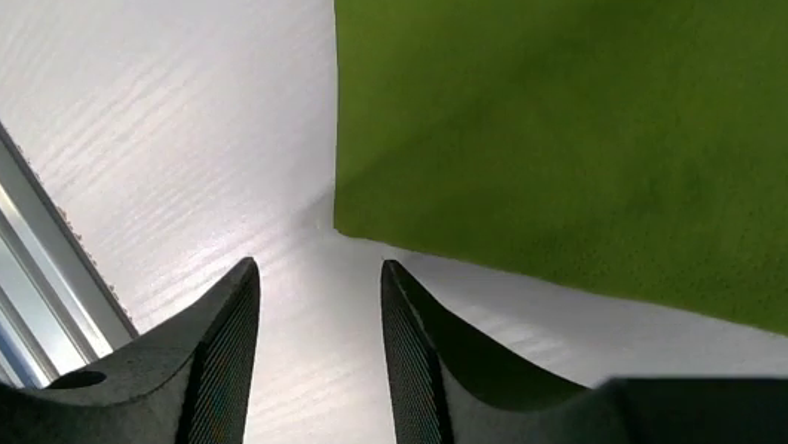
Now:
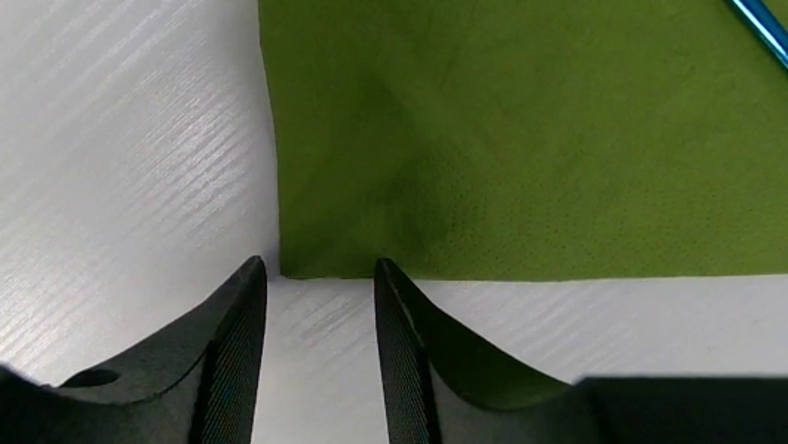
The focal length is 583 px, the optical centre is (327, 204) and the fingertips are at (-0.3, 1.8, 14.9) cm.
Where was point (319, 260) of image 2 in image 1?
[368, 222]
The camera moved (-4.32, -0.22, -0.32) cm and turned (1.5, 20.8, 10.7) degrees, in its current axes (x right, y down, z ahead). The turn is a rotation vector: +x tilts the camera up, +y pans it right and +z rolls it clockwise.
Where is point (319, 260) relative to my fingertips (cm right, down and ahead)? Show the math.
Match in image 1: (368, 222)
Lens distortion: small
Corrected for the turn = (368, 222) rotated by (-1.5, -20.8, -10.7) degrees = (157, 251)
Parallax in x = 157 - 319 = -162 px
Pixels from centre = 157 - 327 = -170 px
Depth = (focal length * move right - pixels from centre * move ahead) / parallax = (583 * (-4.32) - (-170) * (-0.32)) / (-162) = (-2518.56 - 54.4) / (-162) = -2572.96 / (-162) = 15.9 cm
Right of the camera = (x - centre x) * depth / focal length = (319 - 327) * 15.9 / 583 = -0.2 cm
Down from the camera = (y - centre y) * depth / focal length = (260 - 204) * 15.9 / 583 = 1.5 cm
From the fingertips = (right, down, depth) - fingertips = (-0.2, 1.5, 15.9) - (-0.3, 1.8, 14.9) = (0.1, -0.3, 1.0) cm
Would the fingertips close on that exact spot? maybe
